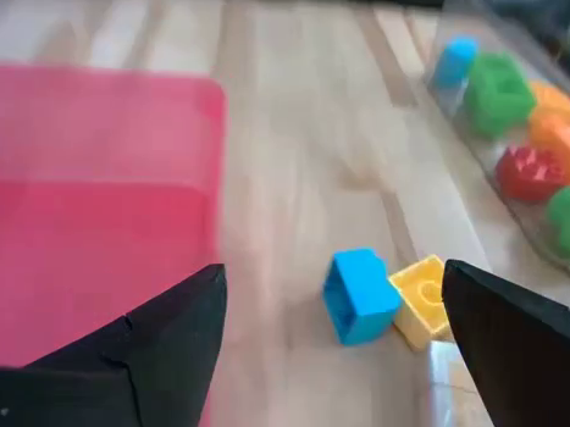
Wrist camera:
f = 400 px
- How far in front of the end effector tip, along its axis, is the yellow brick seen at 419,299, in millimetres? Format: JSON
- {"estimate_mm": 63}
- alignment move for the yellow brick seen at 419,299, in millimetres? Format: JSON Positive means right and down.
- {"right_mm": 42, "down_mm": 45}
- If the hand keeps moving straight where it points, how far until the fingertips are level with the blue brick seen at 359,295, in millimetres? Format: JSON
- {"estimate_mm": 52}
- The blue brick seen at 359,295: lateral and vertical shift needed to align the TCP, in millimetres? Format: JSON Count right and down as positive.
- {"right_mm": 12, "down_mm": 36}
